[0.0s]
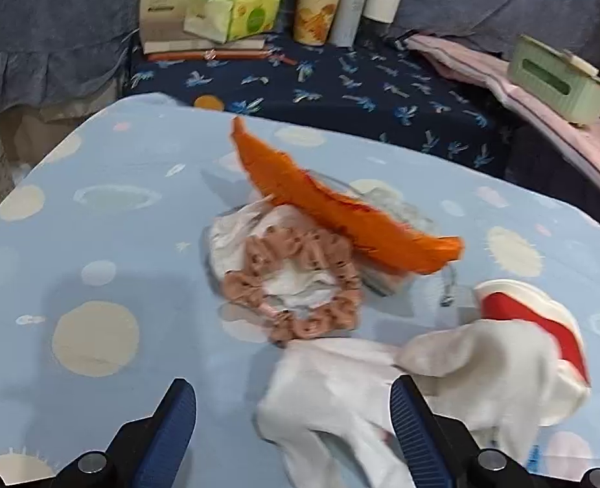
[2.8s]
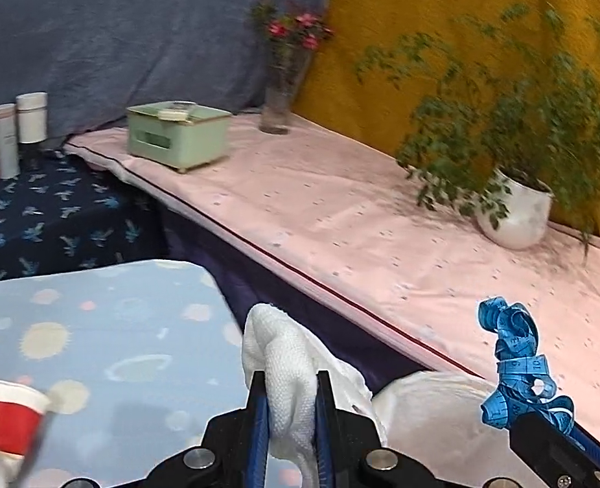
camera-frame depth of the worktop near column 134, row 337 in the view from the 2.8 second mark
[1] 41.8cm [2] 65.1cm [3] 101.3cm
1
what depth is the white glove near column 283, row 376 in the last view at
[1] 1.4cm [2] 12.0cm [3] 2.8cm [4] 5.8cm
2
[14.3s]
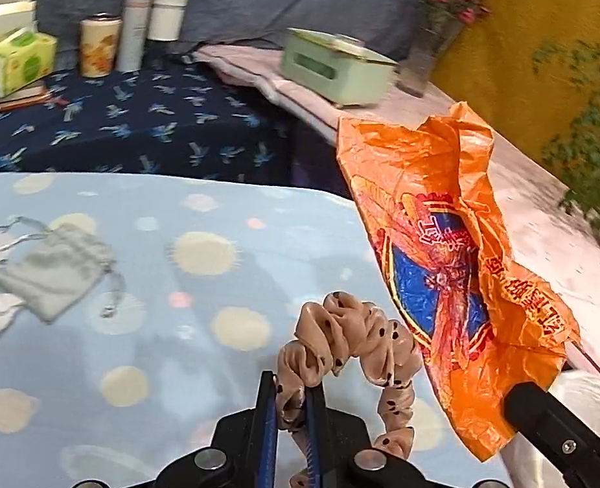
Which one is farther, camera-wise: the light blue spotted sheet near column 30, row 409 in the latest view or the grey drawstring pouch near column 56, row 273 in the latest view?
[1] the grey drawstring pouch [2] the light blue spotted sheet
1
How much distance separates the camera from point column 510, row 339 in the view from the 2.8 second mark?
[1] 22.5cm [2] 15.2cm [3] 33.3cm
2
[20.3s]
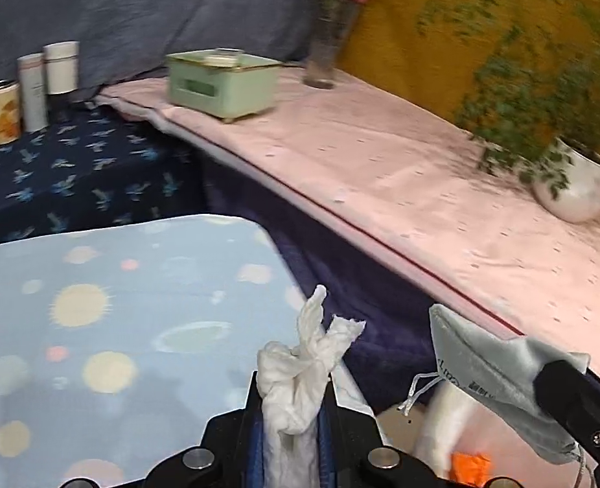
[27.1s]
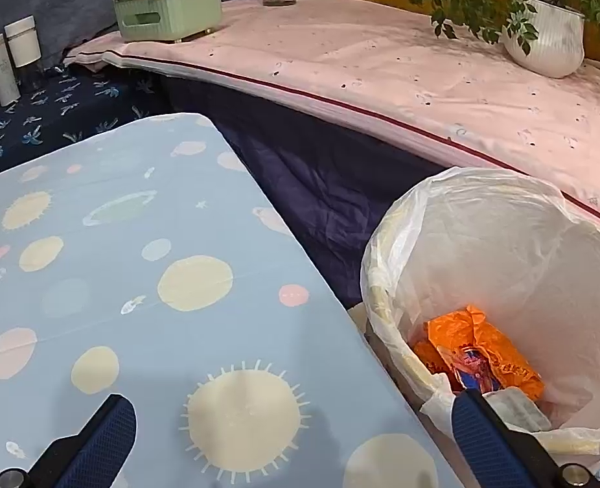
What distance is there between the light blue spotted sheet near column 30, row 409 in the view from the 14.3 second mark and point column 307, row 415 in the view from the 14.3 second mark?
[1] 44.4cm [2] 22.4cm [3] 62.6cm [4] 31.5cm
2
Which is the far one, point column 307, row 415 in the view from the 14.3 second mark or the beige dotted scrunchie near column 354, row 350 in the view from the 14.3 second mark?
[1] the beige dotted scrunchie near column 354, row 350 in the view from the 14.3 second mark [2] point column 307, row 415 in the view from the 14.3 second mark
1
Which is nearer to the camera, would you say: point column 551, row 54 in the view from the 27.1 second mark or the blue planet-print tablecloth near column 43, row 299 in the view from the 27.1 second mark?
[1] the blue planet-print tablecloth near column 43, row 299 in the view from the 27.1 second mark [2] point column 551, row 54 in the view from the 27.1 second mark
1
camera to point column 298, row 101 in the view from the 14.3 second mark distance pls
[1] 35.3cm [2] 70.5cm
2
